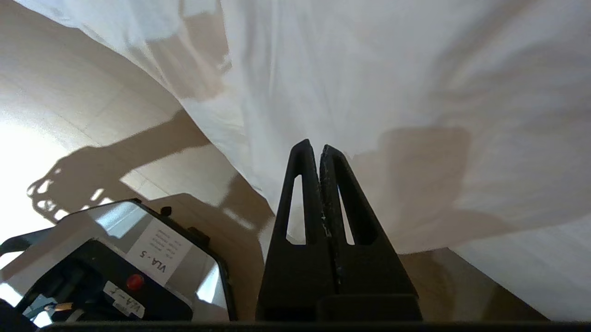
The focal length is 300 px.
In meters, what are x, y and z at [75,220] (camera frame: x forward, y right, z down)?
(0.654, -0.485, 0.116)

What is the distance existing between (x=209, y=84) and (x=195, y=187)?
0.547 m

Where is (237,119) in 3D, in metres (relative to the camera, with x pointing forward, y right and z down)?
(0.439, -0.086, -0.071)

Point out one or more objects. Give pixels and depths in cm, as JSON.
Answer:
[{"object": "floor", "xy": [69, 115], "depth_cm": 99.1}]

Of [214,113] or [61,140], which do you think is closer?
[214,113]

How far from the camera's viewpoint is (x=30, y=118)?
3.269 ft

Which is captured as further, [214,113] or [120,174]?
[120,174]

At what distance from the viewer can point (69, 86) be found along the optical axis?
101.4 cm

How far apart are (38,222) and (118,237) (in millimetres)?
510

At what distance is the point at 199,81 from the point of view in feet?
1.442

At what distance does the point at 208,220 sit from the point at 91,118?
1.744 ft

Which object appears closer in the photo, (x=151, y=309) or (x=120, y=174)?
(x=151, y=309)

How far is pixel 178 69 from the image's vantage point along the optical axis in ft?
1.468

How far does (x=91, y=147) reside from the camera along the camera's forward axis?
3.155 feet

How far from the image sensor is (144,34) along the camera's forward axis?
43.5 centimetres

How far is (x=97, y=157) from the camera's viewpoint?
95.7 cm

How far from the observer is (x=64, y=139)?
3.205ft

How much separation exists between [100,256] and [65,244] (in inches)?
3.02
